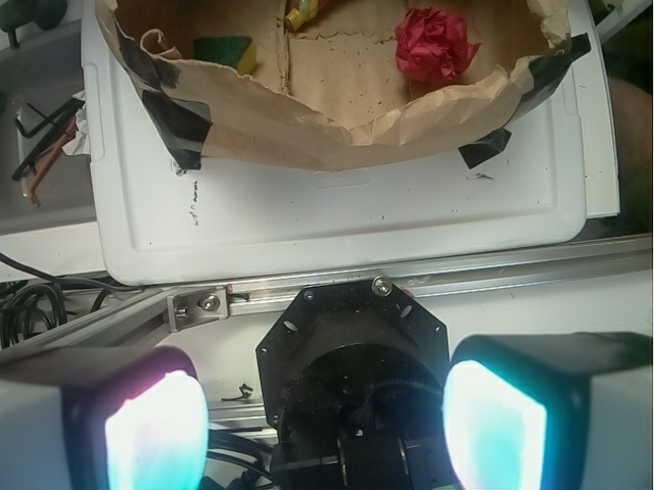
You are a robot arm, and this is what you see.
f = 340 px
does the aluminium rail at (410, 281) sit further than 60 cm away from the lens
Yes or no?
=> no
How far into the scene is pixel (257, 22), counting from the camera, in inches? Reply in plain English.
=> The distance between the lens and pixel (257, 22) is 10.5 in.
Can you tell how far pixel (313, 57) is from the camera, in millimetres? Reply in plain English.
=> Pixel (313, 57) lies at roughly 268 mm from the camera.
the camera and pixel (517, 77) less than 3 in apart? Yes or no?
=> no
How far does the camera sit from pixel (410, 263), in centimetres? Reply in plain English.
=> Pixel (410, 263) lies at roughly 29.9 cm from the camera.
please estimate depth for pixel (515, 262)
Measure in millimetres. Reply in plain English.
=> From the lens, pixel (515, 262) is about 298 mm away.
